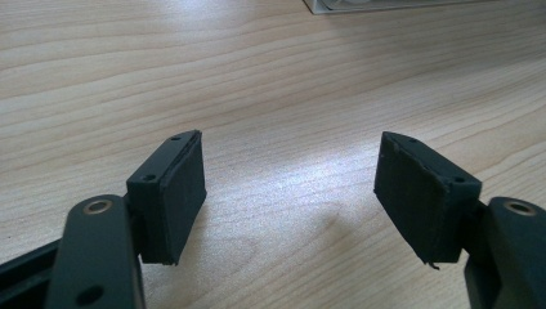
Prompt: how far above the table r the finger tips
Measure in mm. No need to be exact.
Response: 19 millimetres

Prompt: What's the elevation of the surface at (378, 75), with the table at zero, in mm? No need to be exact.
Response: 0 millimetres

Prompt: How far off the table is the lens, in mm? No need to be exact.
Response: 107 millimetres

